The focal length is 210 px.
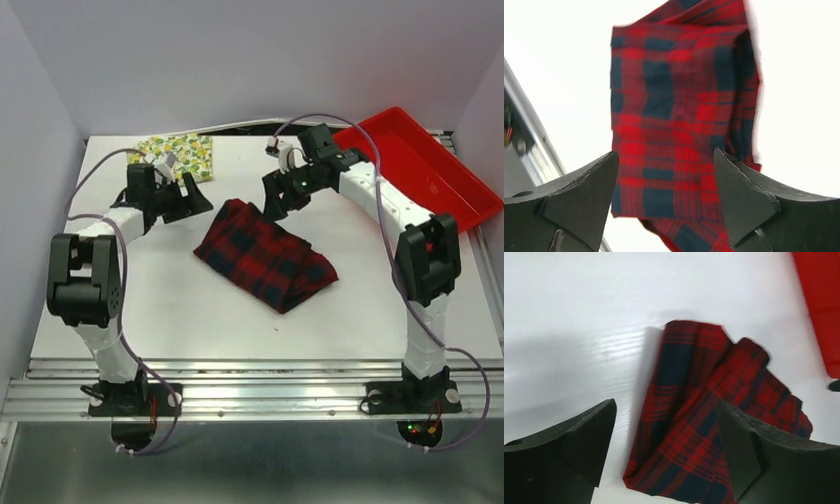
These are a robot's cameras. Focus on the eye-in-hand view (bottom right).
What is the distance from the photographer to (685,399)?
0.210m

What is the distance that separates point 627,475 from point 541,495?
6.14 inches

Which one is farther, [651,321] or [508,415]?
[651,321]

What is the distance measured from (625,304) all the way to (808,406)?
47.2cm

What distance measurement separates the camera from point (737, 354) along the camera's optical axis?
22.6 centimetres

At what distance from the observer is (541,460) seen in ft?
0.223

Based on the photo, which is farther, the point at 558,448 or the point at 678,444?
the point at 678,444

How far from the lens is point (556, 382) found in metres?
0.175

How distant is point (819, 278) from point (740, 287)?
0.644 ft

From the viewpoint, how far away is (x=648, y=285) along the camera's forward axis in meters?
0.221

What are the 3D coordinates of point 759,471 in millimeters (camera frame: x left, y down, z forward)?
(-34, 35, 80)

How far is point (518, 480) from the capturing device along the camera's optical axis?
59 millimetres

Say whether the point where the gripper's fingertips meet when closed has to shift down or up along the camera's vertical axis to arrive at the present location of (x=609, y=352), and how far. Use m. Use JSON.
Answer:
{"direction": "up", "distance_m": 0.043}

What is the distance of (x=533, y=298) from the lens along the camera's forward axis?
0.535 feet

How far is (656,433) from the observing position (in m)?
0.221

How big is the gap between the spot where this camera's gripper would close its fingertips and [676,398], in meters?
0.064

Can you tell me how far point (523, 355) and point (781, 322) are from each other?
40.7 cm

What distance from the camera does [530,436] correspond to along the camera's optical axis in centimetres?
8.3

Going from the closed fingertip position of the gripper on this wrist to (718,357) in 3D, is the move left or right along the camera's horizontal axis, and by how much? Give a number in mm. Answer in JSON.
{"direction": "right", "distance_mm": 52}

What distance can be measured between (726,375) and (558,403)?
0.165 metres

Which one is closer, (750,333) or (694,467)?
(694,467)

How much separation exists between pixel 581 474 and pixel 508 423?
105mm

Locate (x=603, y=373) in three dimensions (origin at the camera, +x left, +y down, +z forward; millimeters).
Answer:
(67, -8, 199)

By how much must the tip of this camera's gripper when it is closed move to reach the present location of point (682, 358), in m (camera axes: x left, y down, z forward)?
(-0.015, -0.039, 0.062)

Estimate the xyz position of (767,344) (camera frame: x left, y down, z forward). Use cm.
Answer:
(-16.6, -6.5, 36.2)

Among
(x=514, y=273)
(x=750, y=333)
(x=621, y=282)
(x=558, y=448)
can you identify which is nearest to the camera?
(x=558, y=448)

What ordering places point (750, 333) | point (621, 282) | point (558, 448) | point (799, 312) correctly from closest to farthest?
point (558, 448), point (621, 282), point (750, 333), point (799, 312)
